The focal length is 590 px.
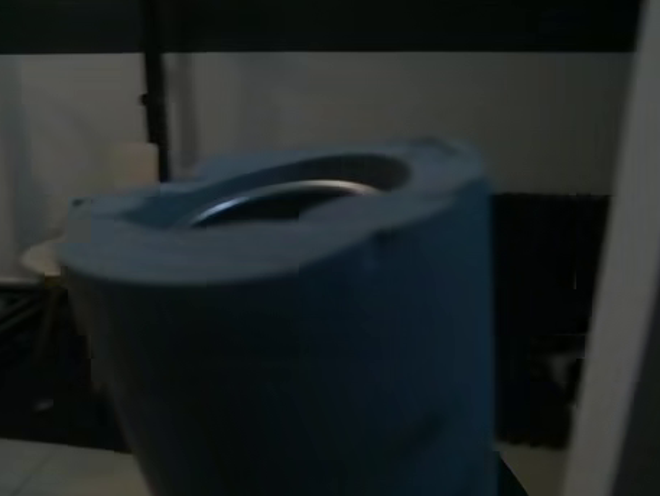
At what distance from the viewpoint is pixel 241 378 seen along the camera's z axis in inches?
2.71

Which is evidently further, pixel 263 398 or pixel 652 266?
pixel 652 266

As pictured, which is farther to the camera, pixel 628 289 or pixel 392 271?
pixel 628 289

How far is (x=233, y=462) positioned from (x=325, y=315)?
1.00 inches

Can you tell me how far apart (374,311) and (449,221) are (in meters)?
0.01

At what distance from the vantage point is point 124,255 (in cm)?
7.6

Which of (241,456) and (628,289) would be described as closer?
(241,456)

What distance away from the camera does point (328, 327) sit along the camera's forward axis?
0.07m

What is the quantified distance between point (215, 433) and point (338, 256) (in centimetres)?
2.9

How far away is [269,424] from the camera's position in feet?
0.23

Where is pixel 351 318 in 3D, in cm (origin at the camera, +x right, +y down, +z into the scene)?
(0.2, 0.8, 6.5)

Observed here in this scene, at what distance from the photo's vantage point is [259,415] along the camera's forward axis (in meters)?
0.07

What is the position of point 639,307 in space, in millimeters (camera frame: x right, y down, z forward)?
(312, 61, 605)

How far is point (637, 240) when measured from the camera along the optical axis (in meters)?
0.62

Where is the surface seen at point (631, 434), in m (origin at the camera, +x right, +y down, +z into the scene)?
(0.314, 0.195, 0.621)

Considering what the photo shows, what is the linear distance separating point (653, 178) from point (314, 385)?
24.27 inches

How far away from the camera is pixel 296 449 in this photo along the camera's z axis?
2.79 inches

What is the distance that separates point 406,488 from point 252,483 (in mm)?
20

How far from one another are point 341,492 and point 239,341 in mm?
24

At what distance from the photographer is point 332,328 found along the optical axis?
65 millimetres

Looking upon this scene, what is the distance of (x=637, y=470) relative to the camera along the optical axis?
630 millimetres
